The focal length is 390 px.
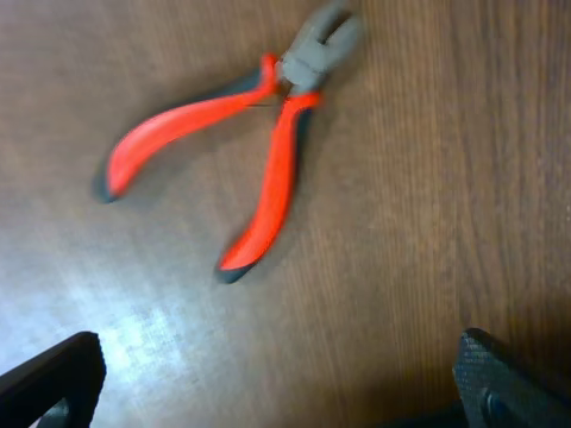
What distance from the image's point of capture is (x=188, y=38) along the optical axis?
13.2 cm

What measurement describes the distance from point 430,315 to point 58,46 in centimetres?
18.6

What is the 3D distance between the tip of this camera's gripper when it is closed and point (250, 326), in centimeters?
8.7

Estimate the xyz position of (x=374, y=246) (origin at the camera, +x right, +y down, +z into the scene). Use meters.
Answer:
(0.038, 0.014, 0.165)

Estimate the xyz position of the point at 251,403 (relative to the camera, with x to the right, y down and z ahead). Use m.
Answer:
(-0.018, 0.098, 0.199)

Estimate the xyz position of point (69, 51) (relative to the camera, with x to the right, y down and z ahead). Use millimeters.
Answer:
(-75, -56, 132)

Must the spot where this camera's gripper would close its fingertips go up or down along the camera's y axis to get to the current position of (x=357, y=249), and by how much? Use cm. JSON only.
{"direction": "up", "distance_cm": 1.9}

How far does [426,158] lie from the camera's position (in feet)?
0.494

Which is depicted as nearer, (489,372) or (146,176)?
(489,372)

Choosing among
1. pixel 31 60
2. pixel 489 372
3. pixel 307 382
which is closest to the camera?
pixel 489 372

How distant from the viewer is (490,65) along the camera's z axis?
0.452ft

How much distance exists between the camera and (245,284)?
0.559 feet

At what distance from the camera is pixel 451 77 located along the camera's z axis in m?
0.139

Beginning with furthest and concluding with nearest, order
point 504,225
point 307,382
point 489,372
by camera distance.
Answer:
point 307,382
point 504,225
point 489,372

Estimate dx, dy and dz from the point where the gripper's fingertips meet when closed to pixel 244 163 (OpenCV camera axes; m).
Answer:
(-0.014, -0.053, 0.054)

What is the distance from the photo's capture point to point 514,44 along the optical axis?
13.5cm

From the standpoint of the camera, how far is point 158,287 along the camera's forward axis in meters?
0.170

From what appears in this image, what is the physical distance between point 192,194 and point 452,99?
4.14 inches

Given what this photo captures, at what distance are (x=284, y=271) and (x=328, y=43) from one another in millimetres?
93

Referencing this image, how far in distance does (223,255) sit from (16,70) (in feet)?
0.333

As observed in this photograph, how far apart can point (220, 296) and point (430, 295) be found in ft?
0.310

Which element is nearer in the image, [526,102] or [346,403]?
[526,102]

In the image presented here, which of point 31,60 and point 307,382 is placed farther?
point 307,382

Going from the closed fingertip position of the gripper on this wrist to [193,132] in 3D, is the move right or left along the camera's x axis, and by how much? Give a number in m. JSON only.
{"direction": "left", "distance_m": 0.033}

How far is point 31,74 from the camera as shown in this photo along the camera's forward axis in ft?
0.442

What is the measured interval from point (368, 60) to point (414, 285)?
98 mm

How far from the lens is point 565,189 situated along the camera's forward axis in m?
0.157
